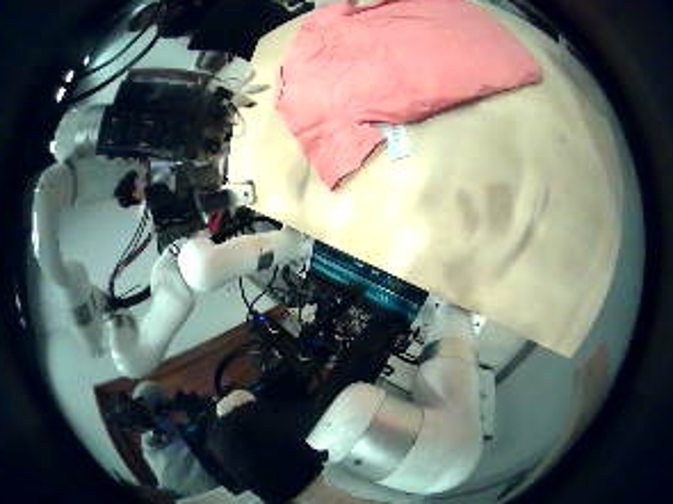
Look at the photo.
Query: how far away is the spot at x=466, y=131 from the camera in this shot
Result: 7.6 in.
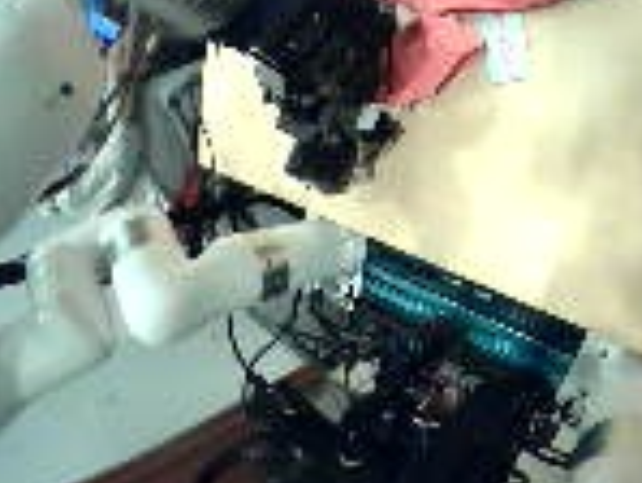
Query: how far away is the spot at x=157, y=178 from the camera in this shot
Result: 54.9 in.
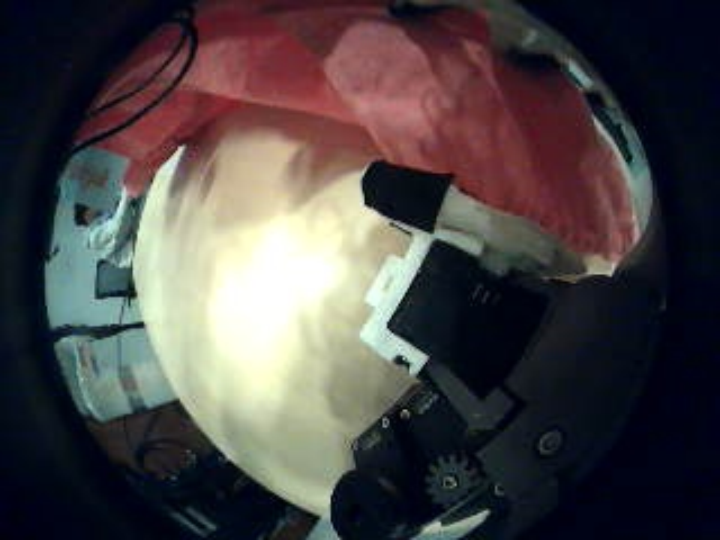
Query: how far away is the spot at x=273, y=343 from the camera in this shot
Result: 3.7 in.
